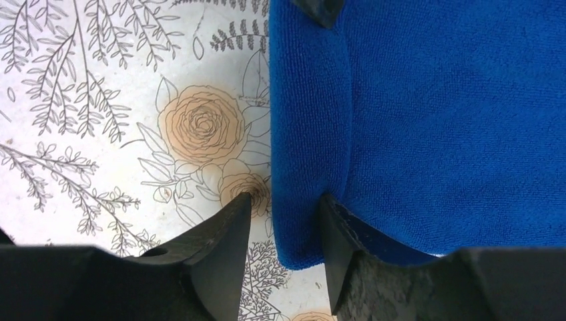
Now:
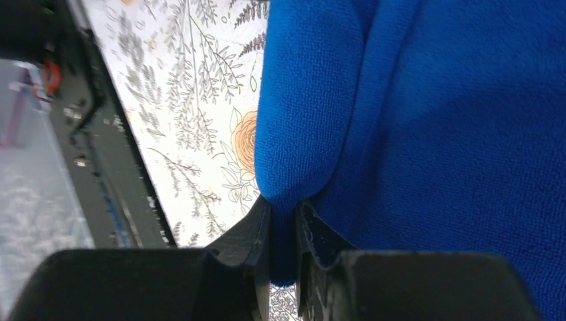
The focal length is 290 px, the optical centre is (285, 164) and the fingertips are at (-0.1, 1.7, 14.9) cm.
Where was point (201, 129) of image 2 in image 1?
[95, 104]
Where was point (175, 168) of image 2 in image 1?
[34, 164]
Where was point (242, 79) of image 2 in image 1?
[178, 38]
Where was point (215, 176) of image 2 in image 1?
[128, 172]
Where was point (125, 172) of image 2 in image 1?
out of view
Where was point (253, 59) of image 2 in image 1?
[199, 13]
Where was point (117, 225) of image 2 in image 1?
out of view
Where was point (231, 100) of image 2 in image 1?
[158, 66]
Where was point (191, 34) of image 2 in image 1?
out of view
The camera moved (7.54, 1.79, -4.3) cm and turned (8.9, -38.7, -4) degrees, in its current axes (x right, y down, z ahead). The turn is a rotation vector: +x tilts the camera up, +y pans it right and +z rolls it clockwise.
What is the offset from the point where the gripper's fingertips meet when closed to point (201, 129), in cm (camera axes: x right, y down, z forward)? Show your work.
Match in image 1: (95, 104)
Lens distortion: small
Corrected for the turn = (95, 104) rotated by (-8.9, 38.7, 4) degrees = (316, 153)
Shift in x = 316 - 201 = 115 px
Pixels from centre = 316 - 285 = 31 px
Depth = (focal length * move right - pixels from centre * move ahead) / shift = (290 * 7.54 - 31 * (-4.3)) / 115 = (2186.6 - (-133.3)) / 115 = 2319.9 / 115 = 20.2 cm
Right of the camera = (x - centre x) * depth / focal length = (201 - 285) * 20.2 / 290 = -5.9 cm
Down from the camera = (y - centre y) * depth / focal length = (129 - 164) * 20.2 / 290 = -2.4 cm
Offset = (right, down, depth) - fingertips = (-5.9, -2.4, 20.2) - (-0.1, 1.7, 14.9) = (-5.8, -4.1, 5.3) cm
Between the fingers? no
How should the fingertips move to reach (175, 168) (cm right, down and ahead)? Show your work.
Match in image 1: (34, 164)
Lens distortion: small
Corrected for the turn = (34, 164) rotated by (-8.9, 38.7, 4) degrees = (272, 198)
Shift in x = 272 - 175 = 97 px
Pixels from centre = 272 - 285 = -13 px
Depth = (focal length * move right - pixels from centre * move ahead) / shift = (290 * 7.54 - (-13) * (-4.3)) / 97 = (2186.6 - 55.9) / 97 = 2130.7 / 97 = 22.0 cm
Right of the camera = (x - centre x) * depth / focal length = (175 - 285) * 22.0 / 290 = -8.3 cm
Down from the camera = (y - centre y) * depth / focal length = (168 - 164) * 22.0 / 290 = 0.3 cm
Offset = (right, down, depth) - fingertips = (-8.3, 0.3, 22.0) - (-0.1, 1.7, 14.9) = (-8.2, -1.4, 7.1) cm
Between the fingers? no
